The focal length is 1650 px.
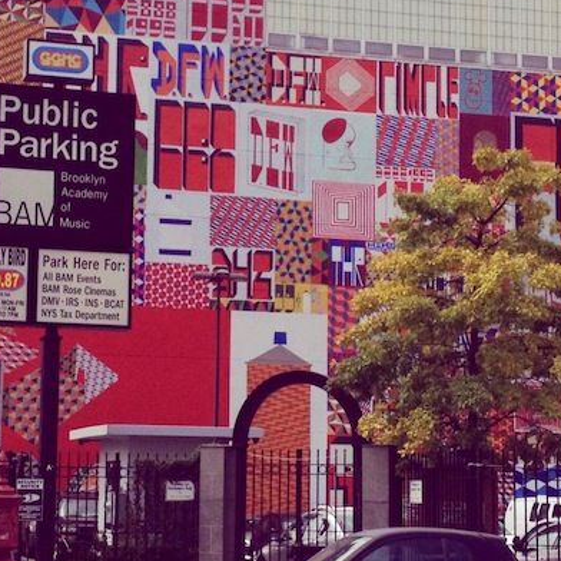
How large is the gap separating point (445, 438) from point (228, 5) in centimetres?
3419

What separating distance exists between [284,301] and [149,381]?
225 inches

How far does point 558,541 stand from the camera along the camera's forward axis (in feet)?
72.3

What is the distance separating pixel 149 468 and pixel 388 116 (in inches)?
1547

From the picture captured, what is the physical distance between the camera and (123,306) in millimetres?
23703

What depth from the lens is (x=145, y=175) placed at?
59203 mm

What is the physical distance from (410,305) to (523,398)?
263cm

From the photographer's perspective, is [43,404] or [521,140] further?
[521,140]

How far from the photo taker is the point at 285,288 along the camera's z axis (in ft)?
197

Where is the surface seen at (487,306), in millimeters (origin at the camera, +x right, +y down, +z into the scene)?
(3703, 474, 29582)

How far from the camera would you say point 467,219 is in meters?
31.3

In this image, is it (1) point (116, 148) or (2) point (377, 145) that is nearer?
(1) point (116, 148)

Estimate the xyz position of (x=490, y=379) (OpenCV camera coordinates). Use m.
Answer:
(3.71, 1.76, 29.26)

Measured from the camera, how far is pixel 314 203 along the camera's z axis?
199 feet

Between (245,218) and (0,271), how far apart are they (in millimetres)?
36869

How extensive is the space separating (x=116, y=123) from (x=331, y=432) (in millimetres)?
36738

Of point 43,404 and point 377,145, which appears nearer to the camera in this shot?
point 43,404

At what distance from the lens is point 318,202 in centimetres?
6084

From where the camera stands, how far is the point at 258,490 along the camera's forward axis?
50863 millimetres

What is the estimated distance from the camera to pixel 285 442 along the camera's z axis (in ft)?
194

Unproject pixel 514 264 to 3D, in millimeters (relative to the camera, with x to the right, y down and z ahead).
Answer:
(4238, -298, 29942)
